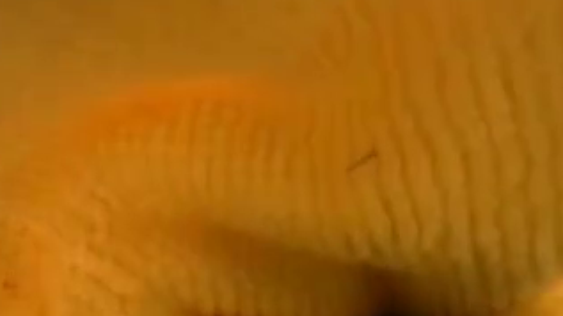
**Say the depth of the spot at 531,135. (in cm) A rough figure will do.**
Its depth is about 6 cm.

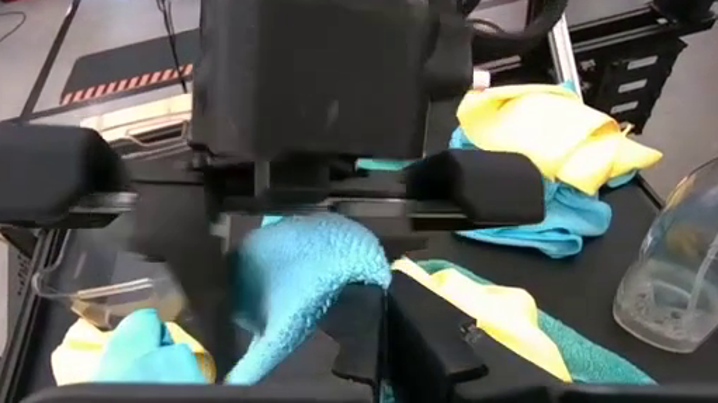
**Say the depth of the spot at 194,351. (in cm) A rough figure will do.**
Its depth is about 44 cm.

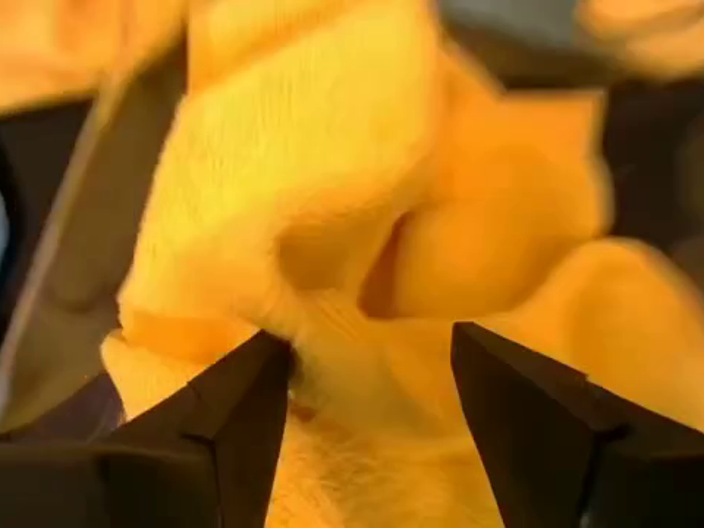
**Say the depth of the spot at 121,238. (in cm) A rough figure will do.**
Its depth is about 21 cm.

